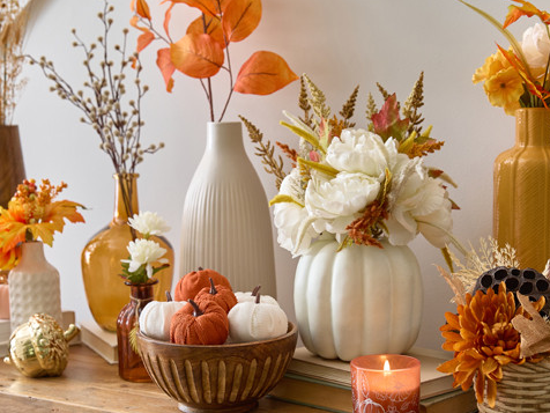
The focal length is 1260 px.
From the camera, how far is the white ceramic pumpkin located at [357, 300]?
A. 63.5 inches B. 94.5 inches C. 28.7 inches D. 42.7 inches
A
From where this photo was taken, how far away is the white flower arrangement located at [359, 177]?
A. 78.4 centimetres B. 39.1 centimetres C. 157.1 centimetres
C
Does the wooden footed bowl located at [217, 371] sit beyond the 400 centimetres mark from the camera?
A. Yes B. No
B
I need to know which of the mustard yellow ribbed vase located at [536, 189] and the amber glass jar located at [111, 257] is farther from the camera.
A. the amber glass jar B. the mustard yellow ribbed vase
A
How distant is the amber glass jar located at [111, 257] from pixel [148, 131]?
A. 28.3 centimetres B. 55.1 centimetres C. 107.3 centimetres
A
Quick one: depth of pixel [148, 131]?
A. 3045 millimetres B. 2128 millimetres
B
